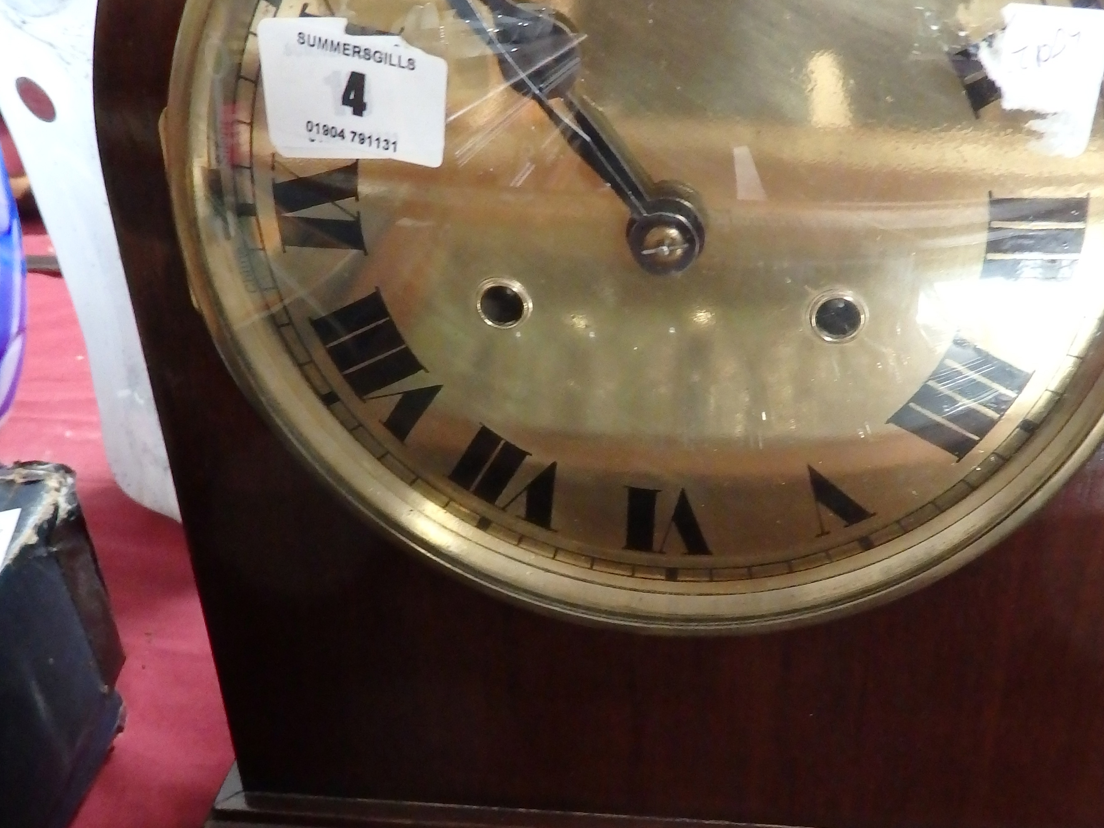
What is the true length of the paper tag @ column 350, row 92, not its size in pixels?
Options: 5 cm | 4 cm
4 cm
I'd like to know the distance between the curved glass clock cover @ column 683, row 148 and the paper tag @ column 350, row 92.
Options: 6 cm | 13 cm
6 cm
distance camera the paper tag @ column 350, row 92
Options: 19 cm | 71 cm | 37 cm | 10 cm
37 cm
